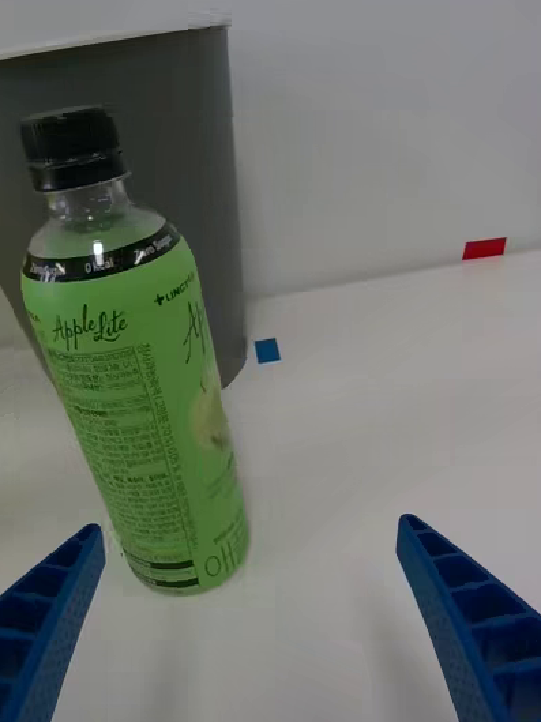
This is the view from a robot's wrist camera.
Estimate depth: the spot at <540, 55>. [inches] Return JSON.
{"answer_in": 18.3}
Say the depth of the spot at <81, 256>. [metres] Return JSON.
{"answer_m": 0.167}
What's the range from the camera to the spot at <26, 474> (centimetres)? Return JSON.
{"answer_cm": 34.1}
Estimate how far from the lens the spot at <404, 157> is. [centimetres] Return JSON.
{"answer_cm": 49.2}
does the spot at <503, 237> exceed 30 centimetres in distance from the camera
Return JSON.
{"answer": true}
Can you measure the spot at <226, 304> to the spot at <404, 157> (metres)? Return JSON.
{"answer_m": 0.236}
